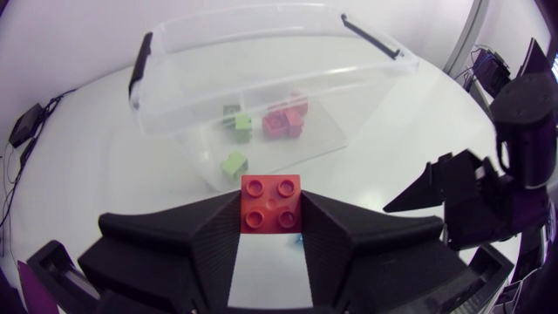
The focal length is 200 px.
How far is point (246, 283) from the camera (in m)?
0.186
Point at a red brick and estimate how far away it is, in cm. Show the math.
Position in the image: (270, 202)
Endpoints: (270, 175), (270, 233)
Size in pixels = 233 − 175 = 58 px
Real size ≈ 3.0 cm
Distance from the camera = focal length × real size ÷ size in pixels = 200 × 3.0 ÷ 58 = 10.3 cm
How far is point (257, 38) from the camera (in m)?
0.258
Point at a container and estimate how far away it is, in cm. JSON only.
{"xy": [244, 20], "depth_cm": 23.1}
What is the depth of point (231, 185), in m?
0.246
